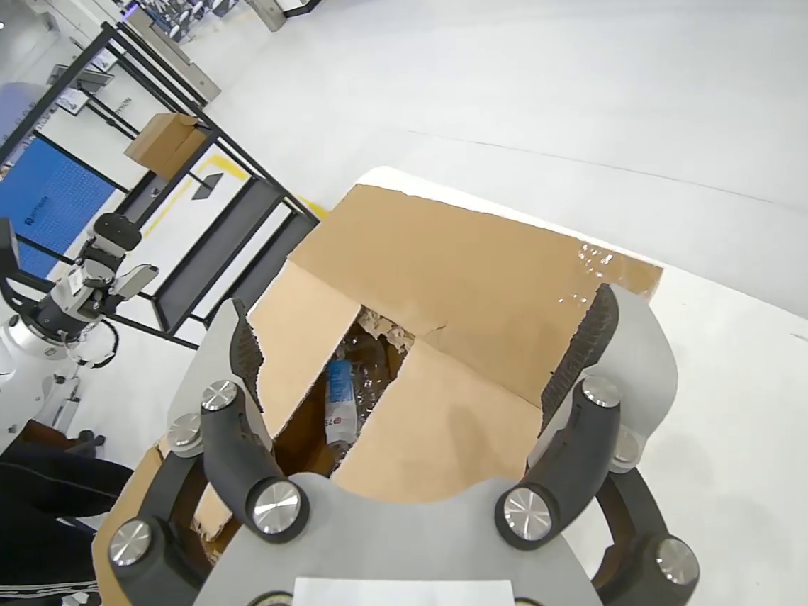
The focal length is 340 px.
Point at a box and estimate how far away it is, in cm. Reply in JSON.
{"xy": [169, 139], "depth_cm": 106.3}
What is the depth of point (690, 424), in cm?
26.6
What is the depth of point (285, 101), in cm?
275.6
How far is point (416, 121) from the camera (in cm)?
178.0
